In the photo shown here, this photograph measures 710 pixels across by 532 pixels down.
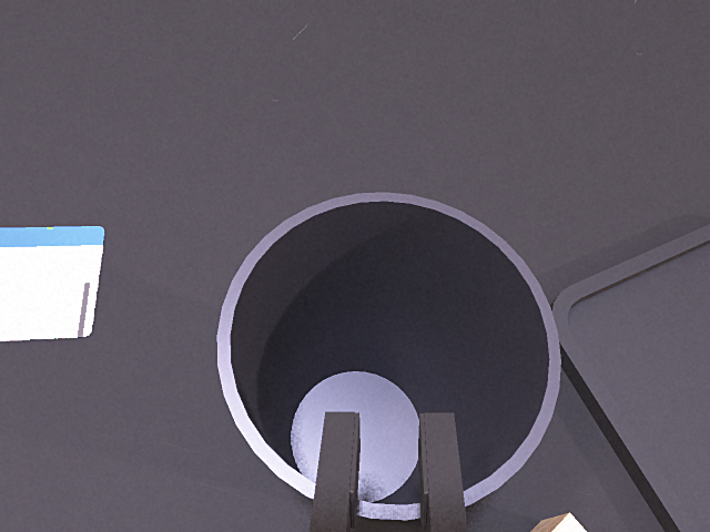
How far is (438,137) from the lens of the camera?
12.75 inches

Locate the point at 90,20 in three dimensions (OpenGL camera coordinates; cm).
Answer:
(-14.6, 13.6, -34.2)

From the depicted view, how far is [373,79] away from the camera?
1.115 ft

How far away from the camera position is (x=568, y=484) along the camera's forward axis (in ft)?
0.798

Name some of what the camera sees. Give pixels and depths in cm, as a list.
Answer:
- card (6,284): 26.5 cm
- cup (388,345): 23.2 cm

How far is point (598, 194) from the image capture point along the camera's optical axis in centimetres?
31.5

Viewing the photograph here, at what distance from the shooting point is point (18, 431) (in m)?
0.238

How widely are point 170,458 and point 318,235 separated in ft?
0.406

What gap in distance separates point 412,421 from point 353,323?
56 mm

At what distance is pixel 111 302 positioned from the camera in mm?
265

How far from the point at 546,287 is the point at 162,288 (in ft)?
0.581

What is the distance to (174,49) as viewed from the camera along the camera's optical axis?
0.338m

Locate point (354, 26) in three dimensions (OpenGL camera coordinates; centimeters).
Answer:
(0.0, 14.3, -35.9)

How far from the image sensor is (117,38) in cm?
33.8
